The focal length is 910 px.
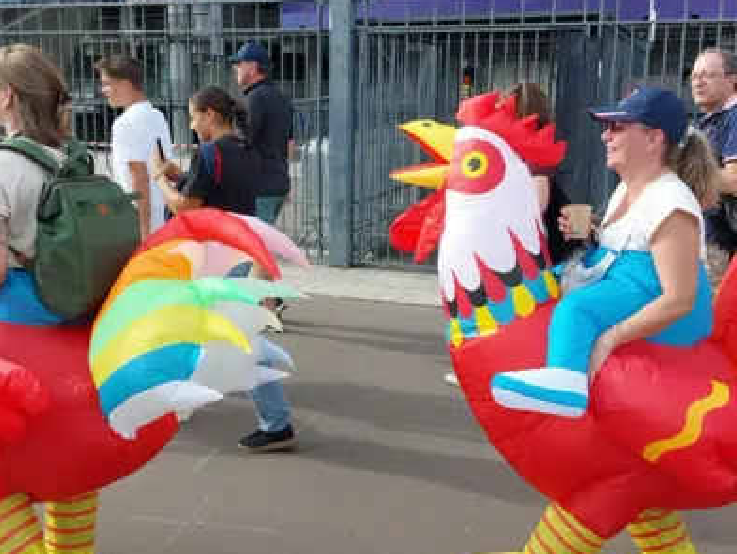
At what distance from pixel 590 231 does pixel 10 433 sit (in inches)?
79.7

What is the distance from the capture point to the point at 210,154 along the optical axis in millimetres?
4674

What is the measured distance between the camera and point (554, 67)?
8.29m

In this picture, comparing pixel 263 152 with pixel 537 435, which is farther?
pixel 263 152

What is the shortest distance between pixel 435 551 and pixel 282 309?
3634 mm

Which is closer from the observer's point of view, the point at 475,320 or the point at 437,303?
the point at 475,320

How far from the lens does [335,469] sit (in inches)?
170

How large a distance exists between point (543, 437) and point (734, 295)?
2.70 ft

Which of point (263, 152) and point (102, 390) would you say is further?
point (263, 152)

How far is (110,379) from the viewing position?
8.45 feet

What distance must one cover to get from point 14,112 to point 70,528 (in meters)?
1.46

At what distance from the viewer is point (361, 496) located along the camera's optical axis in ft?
13.3

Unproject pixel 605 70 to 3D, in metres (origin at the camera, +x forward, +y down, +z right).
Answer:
(8.28, -1.88, 2.16)

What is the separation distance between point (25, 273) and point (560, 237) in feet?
7.24

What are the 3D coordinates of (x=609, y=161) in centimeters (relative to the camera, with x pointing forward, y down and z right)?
(296, -37, 78)

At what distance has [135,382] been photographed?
252 centimetres

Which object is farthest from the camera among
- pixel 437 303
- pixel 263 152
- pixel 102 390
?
pixel 437 303

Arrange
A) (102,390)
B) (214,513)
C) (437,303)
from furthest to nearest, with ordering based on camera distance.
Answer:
1. (437,303)
2. (214,513)
3. (102,390)

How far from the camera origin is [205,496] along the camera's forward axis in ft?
13.2

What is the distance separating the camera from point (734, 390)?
8.97 feet

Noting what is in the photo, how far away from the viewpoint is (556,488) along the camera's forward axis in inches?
114

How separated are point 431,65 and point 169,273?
6730mm

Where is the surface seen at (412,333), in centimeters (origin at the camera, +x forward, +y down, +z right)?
(655, 41, 32)
